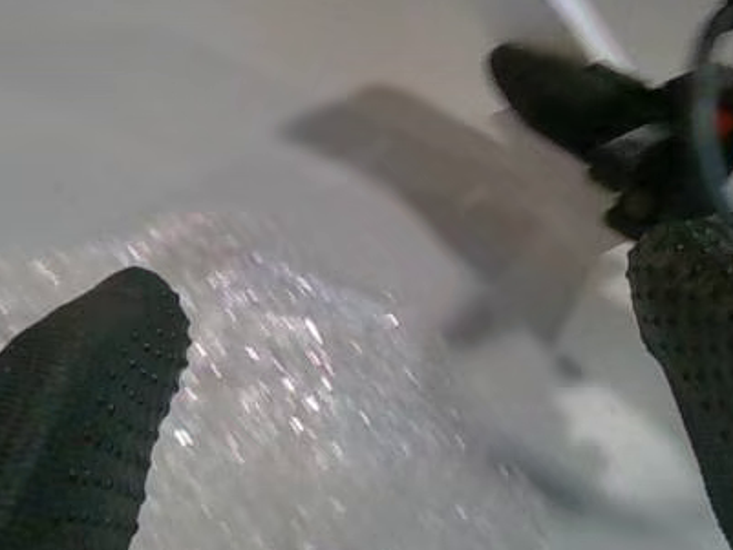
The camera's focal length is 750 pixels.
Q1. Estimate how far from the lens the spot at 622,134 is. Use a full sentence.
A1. The spot at 622,134 has a depth from the camera of 28.7 centimetres.

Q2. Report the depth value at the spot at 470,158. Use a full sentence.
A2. The depth of the spot at 470,158 is 37.0 centimetres.

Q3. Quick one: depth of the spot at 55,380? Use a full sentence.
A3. The estimated depth of the spot at 55,380 from the camera is 6.9 centimetres.

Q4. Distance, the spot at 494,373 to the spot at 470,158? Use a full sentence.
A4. Taking depth into account, the spot at 494,373 and the spot at 470,158 are 14.4 centimetres apart.

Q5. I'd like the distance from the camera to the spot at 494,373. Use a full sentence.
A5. Looking through the camera, the spot at 494,373 is about 26.0 centimetres away.

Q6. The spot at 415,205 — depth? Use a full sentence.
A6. The estimated depth of the spot at 415,205 from the camera is 32.8 centimetres.

